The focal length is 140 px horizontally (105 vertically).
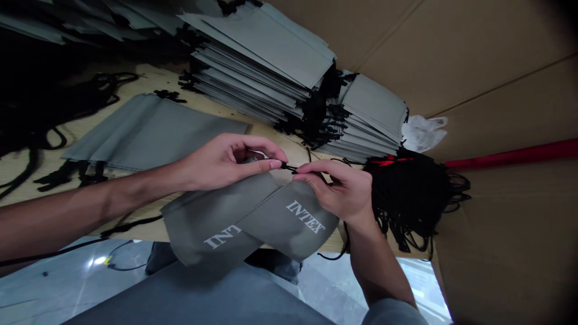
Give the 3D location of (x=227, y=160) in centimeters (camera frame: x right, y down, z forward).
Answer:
(-6.8, -0.5, 15.8)

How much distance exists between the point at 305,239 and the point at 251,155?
207 millimetres

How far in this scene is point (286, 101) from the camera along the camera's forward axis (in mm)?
238

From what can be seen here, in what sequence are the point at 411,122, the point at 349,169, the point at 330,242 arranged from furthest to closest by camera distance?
the point at 411,122
the point at 330,242
the point at 349,169

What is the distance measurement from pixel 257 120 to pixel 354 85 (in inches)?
10.11

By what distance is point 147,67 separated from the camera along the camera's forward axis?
0.29 meters

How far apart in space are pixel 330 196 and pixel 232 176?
0.12 m

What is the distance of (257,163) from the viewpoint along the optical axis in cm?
17.2

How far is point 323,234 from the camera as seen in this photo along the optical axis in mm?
252

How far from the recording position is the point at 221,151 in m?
0.15

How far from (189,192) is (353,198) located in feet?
0.75

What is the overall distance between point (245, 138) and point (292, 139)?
0.18m

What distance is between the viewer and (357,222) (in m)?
0.19

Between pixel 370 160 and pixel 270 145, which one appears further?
pixel 370 160

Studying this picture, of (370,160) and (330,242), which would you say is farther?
(370,160)

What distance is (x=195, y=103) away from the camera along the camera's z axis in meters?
0.29

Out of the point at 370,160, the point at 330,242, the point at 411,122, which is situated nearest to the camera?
the point at 330,242

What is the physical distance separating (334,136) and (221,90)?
244 mm

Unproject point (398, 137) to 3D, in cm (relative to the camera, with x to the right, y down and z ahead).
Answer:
(26.1, -8.0, 33.4)

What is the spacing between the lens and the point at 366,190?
165 millimetres

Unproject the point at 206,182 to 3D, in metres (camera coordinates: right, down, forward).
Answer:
(-0.082, 0.026, 0.144)

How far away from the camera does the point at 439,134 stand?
1.434ft
